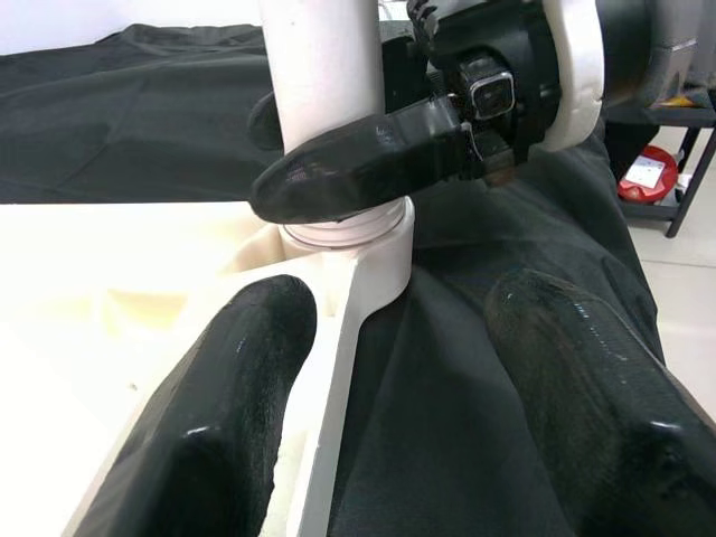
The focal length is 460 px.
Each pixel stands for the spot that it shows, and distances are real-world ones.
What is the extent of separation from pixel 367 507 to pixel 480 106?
4.56 inches

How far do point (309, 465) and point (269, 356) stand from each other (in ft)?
0.163

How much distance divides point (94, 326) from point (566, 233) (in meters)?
0.215

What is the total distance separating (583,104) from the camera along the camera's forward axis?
0.131 meters

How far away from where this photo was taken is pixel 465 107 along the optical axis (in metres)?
0.128

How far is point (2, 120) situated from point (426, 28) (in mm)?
367

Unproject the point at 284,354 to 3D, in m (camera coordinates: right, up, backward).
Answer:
(-0.014, -0.015, -0.079)

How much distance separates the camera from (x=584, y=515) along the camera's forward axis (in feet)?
0.212

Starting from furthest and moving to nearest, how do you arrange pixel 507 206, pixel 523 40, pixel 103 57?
pixel 103 57 > pixel 507 206 > pixel 523 40

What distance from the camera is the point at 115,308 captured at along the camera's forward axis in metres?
0.190

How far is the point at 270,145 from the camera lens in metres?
0.200

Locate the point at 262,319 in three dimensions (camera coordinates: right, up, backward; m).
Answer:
(-0.017, -0.008, -0.077)

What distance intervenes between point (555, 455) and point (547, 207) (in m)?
0.188

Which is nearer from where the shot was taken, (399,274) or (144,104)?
(399,274)

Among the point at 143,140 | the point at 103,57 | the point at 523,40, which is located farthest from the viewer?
the point at 103,57

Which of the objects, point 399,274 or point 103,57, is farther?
point 103,57

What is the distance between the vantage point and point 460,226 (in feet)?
0.735

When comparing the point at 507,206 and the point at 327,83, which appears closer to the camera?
the point at 327,83

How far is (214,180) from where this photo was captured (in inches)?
10.69

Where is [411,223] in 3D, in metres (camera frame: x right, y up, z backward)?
(0.019, 0.018, -0.181)

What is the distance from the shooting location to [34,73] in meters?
0.422

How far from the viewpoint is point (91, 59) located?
46.7 centimetres

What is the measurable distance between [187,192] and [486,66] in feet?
0.649
